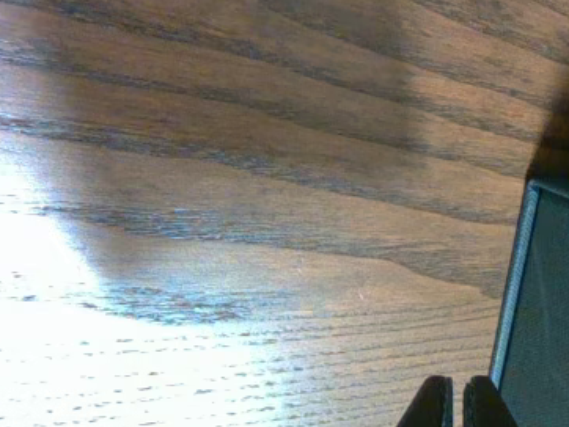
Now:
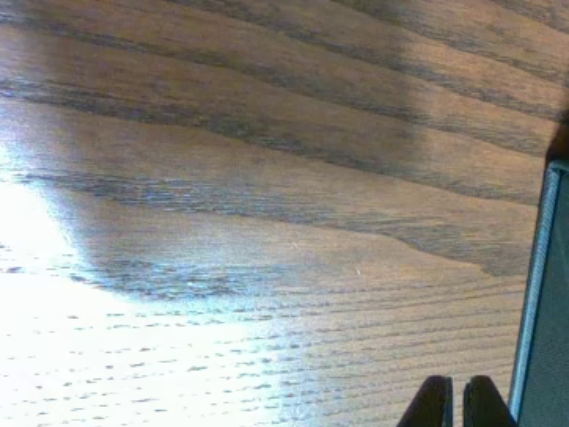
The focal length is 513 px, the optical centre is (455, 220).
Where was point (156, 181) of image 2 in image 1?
[166, 211]
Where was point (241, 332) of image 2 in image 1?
[246, 355]
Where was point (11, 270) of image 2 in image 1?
[26, 299]
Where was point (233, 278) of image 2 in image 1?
[239, 303]
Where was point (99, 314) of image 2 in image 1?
[110, 340]
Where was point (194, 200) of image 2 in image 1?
[202, 229]
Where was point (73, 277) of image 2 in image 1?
[84, 304]
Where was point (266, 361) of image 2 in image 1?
[270, 384]
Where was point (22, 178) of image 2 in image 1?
[39, 210]
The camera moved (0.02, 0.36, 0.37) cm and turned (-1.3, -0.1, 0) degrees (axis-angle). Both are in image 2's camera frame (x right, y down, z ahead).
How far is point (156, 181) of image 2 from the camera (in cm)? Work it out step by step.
In image 1: (166, 211)
Lens distortion: small
With the camera's turn undone = (166, 211) rotated by (1.3, 0.1, 0) degrees = (167, 199)
Disparity in y = 199 - 181 = 18 px
Pixels from centre = 199 - 220 = -21 px
Depth = (focal length × move down - pixels from centre × move ahead) / disparity = (513 × 0.36 - (-21) × 0.37) / 18 = (184.68 - (-7.77)) / 18 = 192.45 / 18 = 10.7 cm
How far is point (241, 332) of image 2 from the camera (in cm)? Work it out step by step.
In image 1: (246, 355)
Lens distortion: small
With the camera's turn undone = (246, 355) rotated by (1.3, 0.1, 0) degrees = (248, 343)
Disparity in y = 343 - 332 = 11 px
Pixels from centre = 343 - 220 = 123 px
Depth = (focal length × move down - pixels from centre × move ahead) / disparity = (513 × 0.36 - 123 × 0.37) / 11 = (184.68 - 45.51) / 11 = 139.17 / 11 = 12.7 cm
